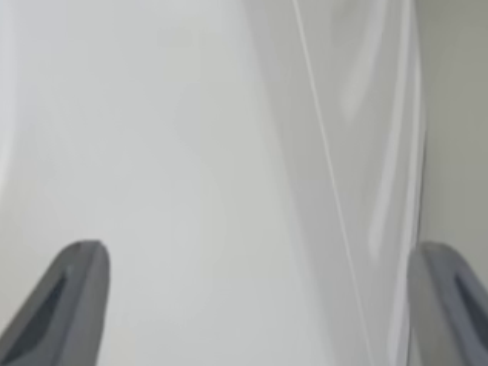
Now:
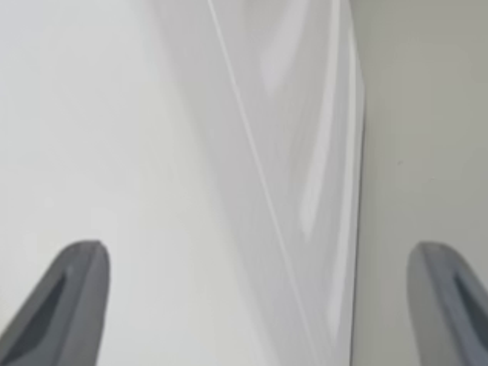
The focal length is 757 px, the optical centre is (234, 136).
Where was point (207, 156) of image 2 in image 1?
[293, 183]
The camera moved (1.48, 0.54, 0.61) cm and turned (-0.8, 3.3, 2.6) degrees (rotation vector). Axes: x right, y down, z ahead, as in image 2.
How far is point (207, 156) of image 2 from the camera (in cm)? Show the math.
Same point in image 1: (293, 183)
Lens distortion: small
With the camera's turn undone = (293, 183) rotated by (0.8, -3.3, -2.6) degrees = (251, 171)
Parallax in x = 251 − 207 = 44 px
Pixels from centre = 251 − 234 = 17 px
Depth = (focal length × move right − pixels from centre × move ahead) / parallax = (757 × 1.48 − 17 × 0.61) / 44 = (1120.36 − 10.37) / 44 = 1109.99 / 44 = 25.2 cm
